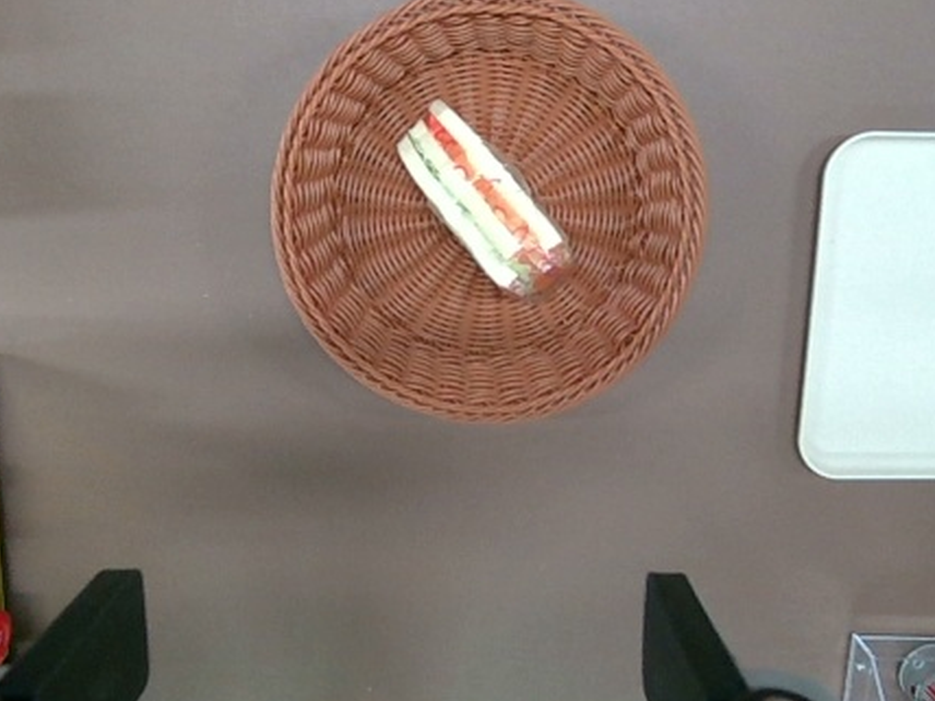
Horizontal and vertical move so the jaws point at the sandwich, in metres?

Right: 0.025 metres, up: 0.061 metres.

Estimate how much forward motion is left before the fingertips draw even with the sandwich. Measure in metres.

0.380 metres.

